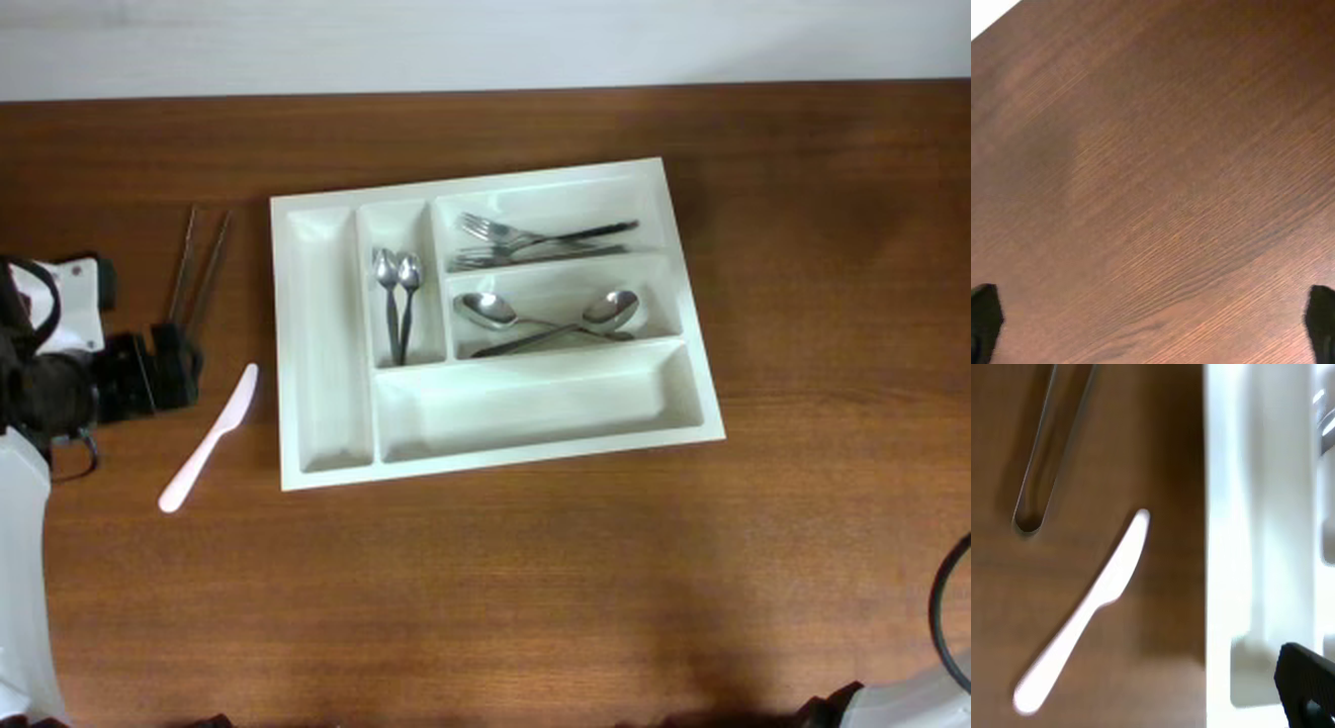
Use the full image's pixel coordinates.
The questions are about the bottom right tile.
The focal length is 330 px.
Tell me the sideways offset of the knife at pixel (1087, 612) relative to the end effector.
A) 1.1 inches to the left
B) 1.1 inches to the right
A
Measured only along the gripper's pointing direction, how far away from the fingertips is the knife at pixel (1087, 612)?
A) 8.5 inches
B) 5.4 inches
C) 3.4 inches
B
